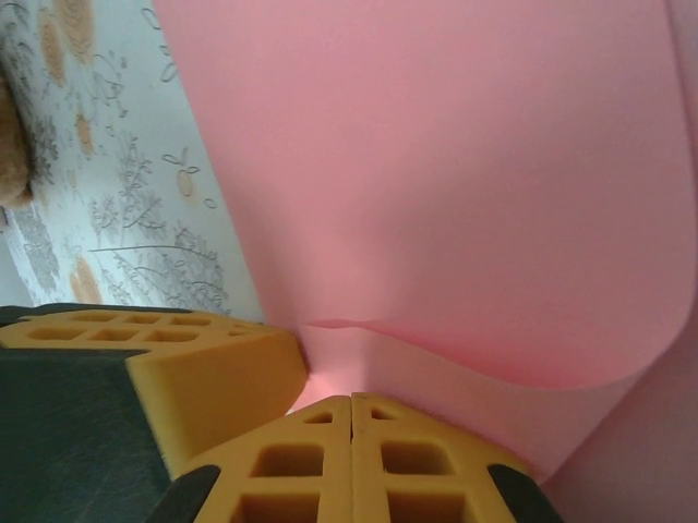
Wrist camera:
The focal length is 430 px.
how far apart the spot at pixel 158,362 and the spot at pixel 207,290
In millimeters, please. 65
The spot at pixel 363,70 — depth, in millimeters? 71
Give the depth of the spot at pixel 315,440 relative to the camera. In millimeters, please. 71
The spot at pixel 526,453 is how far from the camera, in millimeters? 68
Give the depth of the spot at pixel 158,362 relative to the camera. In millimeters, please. 77
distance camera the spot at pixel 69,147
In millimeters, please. 206
